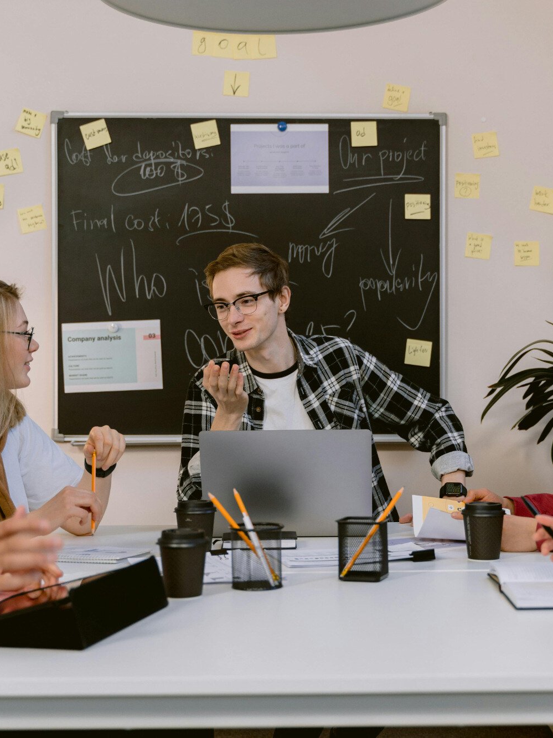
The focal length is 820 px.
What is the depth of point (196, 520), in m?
1.63
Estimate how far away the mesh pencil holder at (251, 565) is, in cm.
134.5
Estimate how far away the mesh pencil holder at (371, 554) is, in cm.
140.1
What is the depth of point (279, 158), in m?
3.02
